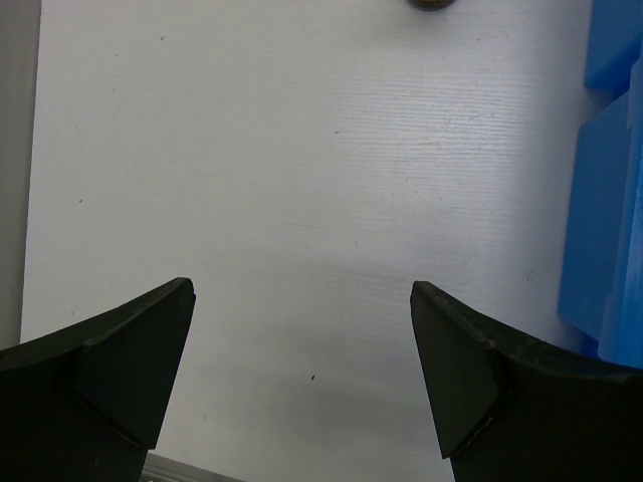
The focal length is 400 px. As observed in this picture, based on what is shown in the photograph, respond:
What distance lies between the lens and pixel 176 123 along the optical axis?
339 millimetres

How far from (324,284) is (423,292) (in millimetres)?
178

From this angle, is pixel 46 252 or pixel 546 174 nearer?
pixel 546 174

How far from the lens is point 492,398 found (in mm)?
81

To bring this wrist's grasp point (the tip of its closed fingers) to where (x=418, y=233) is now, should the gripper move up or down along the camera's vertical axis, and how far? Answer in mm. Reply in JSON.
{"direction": "up", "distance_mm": 25}

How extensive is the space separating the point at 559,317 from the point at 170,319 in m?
0.254

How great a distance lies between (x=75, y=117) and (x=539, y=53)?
391 mm

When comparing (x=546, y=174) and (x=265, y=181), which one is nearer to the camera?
(x=546, y=174)

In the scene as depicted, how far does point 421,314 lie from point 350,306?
0.169 meters

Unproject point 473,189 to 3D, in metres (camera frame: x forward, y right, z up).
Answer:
(0.277, 0.113, 0.039)

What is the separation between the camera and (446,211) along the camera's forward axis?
28.2cm

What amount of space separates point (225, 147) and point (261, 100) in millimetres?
48

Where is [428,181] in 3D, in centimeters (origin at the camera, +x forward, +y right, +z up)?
(28.5, 8.3, 4.6)

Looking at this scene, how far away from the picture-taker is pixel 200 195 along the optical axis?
33.4 cm

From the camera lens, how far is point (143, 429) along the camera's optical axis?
0.357ft

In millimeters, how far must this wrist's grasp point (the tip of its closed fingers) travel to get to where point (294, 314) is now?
169

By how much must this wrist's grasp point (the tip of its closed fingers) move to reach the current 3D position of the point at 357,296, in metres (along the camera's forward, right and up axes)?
(0.151, 0.038, -0.023)

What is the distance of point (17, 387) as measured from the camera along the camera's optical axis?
0.208ft

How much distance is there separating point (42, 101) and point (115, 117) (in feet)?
0.291

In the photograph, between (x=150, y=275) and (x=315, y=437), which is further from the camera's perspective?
(x=150, y=275)

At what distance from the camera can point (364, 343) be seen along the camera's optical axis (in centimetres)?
30.0

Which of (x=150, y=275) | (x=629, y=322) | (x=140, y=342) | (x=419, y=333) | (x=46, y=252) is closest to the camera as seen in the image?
(x=140, y=342)

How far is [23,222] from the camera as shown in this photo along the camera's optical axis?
0.389 metres

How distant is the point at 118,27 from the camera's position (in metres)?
0.353

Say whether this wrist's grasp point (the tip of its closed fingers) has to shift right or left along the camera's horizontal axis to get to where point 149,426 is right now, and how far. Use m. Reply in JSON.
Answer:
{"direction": "left", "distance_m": 0.042}

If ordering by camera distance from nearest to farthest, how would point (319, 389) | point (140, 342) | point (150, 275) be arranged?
point (140, 342) < point (319, 389) < point (150, 275)

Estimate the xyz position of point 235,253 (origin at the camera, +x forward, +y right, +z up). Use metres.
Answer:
(0.326, -0.065, -0.007)
